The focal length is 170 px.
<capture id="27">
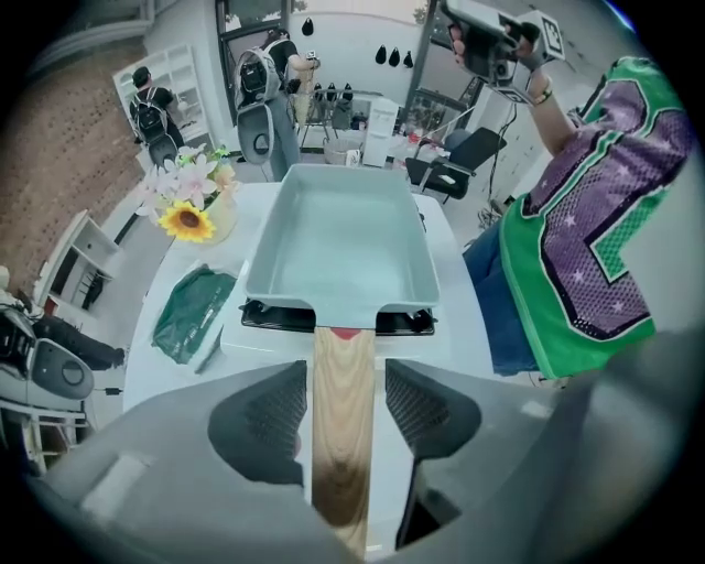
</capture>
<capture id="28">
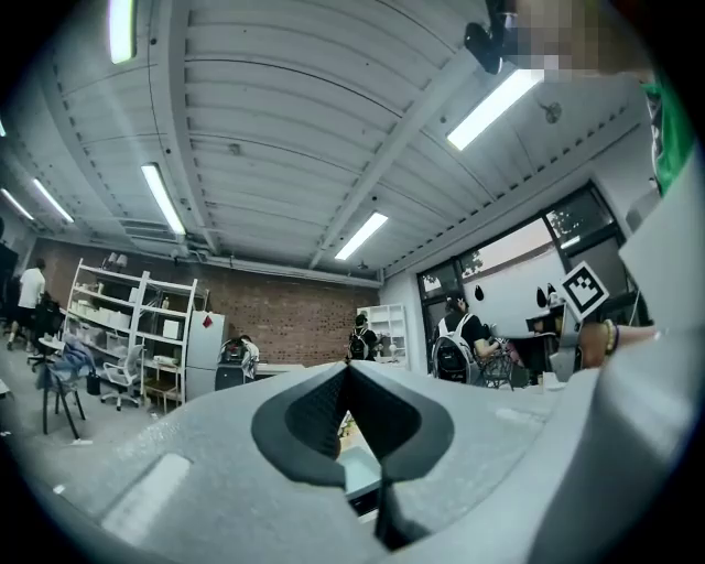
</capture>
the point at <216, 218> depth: 7.0 feet
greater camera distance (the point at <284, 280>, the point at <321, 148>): The point at <284, 280>
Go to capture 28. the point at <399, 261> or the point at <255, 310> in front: The point at <255, 310>
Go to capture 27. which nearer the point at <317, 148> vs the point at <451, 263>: The point at <451, 263>
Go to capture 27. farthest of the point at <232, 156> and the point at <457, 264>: The point at <232, 156>
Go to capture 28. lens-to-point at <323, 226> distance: 8.4 feet
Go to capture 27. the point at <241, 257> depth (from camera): 0.9 feet
